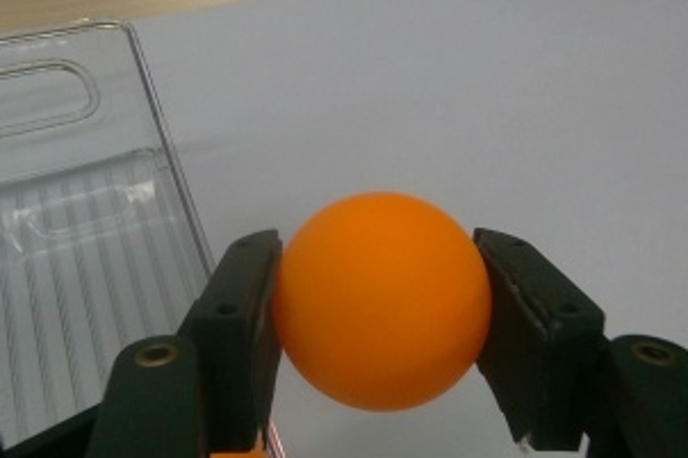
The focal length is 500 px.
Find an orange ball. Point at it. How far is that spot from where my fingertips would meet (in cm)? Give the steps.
Where the fingertips would meet: pixel (370, 272), depth ≈ 11.4 cm
Orange ball: pixel (383, 301), depth ≈ 7.1 cm
Ahead = object depth - fingertip depth = 7.1 - 11.4 = -4.3 cm
Right of the fingertips ≈ -0.2 cm
Down from the fingertips ≈ 0.2 cm
Distance = sqrt(ahead^2 + right^2 + down^2) = sqrt((-4.3)^2 + (-0.2)^2 + 0.2^2) = 4.3 cm
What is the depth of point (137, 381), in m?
0.06
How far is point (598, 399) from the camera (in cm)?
6.2
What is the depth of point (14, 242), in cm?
22.1
